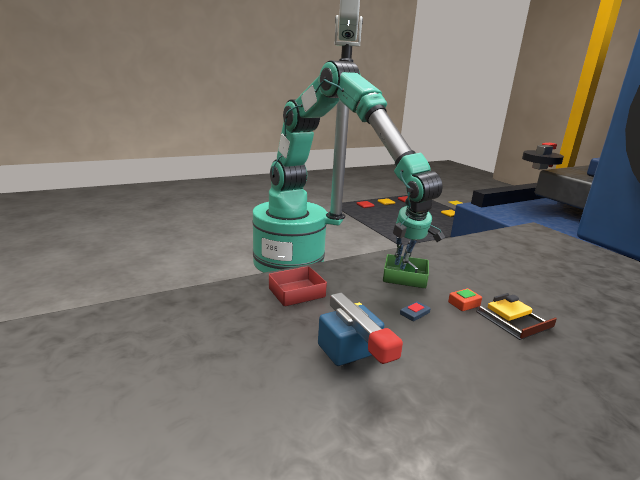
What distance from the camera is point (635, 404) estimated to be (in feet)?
2.970

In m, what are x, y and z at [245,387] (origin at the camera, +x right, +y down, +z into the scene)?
(-0.158, 0.314, 0.893)

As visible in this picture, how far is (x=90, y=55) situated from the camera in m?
5.790

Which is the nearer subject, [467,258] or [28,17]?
[467,258]

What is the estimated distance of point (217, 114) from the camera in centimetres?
687.8

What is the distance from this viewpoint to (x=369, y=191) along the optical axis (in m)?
5.492

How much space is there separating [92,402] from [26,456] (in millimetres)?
136

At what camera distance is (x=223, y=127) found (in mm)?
7001

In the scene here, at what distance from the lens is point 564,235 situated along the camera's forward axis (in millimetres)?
1851

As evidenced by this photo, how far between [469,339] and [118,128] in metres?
6.489

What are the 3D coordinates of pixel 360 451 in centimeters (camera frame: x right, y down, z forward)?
(7.3, 38.2, 75.9)

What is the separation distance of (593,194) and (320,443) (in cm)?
315.6

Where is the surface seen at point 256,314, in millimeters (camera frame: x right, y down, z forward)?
(-174, 204, 1152)

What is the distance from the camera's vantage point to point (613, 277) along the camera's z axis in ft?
4.863

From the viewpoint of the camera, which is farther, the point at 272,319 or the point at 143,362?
the point at 272,319

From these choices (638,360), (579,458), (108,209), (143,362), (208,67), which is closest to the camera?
(579,458)

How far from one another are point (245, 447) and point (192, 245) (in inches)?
120.35

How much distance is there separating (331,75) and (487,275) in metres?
0.856

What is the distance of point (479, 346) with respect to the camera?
3.507 ft

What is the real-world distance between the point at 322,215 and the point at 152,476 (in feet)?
4.374

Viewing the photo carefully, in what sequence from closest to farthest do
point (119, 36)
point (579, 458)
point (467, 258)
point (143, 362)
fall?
point (579, 458), point (143, 362), point (467, 258), point (119, 36)

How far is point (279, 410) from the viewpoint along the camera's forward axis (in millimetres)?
839

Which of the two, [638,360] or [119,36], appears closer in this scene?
[638,360]
